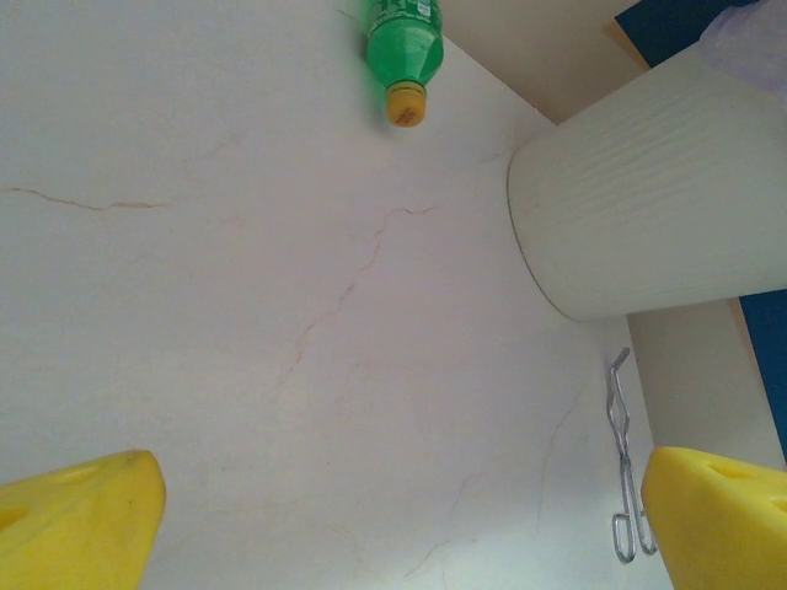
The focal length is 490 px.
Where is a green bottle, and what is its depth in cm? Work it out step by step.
Pixel: (406, 27)
Edge pixels: (368, 63), (440, 63)
Apparent span = 440 - 368 = 72 px
Actual span ≈ 5.7 cm
Distance from the camera = focal length × actual span / apparent span = 490 × 5.7 / 72 = 38.8 cm
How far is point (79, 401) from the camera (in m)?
0.196
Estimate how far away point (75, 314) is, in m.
0.203
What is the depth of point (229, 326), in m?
0.252
